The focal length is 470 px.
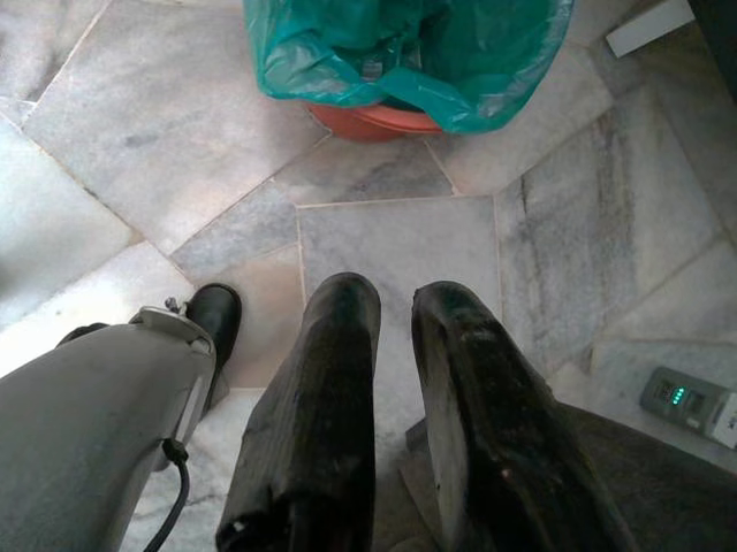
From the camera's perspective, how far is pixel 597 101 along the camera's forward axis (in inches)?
27.07

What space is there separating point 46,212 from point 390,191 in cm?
44.4

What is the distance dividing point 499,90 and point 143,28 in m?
0.466

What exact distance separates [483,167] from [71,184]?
0.550 m

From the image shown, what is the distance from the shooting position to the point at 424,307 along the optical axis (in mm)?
88

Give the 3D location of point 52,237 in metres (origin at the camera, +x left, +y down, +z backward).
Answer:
(0.394, -0.038, -0.580)

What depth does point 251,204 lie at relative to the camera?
2.024ft

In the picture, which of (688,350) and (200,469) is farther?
(688,350)

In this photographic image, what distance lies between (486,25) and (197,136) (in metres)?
0.377

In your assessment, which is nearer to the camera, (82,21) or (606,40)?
(82,21)

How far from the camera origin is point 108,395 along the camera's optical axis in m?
0.184

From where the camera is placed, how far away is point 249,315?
0.627m

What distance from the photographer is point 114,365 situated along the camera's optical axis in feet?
0.683

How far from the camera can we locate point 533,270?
690mm

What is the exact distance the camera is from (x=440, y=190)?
65.4 centimetres

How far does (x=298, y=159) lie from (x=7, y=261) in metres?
0.388

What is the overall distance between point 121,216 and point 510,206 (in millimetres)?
538

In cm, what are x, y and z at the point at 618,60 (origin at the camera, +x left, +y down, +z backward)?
(-39.2, -31.6, -68.9)

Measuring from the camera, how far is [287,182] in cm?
62.1

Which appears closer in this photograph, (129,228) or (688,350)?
(129,228)

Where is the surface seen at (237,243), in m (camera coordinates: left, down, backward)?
(0.168, -0.033, -0.617)
